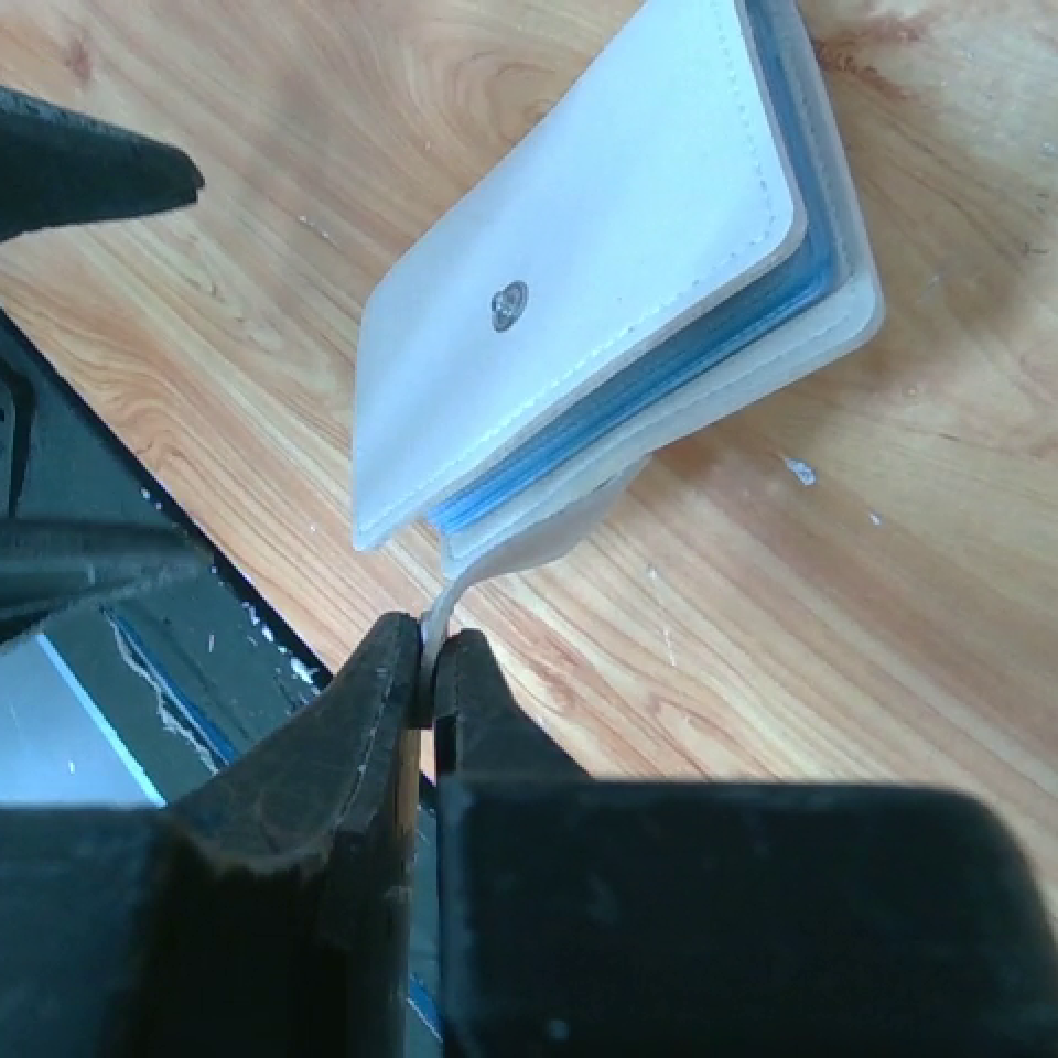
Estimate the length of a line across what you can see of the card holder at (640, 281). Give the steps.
Physical size ≈ 10.3 cm
Edge pixels: (354, 450), (832, 118)
Size in pixels = √((832 - 354)² + (450 - 118)²) = 582 px
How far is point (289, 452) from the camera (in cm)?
27.9
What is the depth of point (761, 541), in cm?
18.2
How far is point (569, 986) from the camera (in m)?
0.030
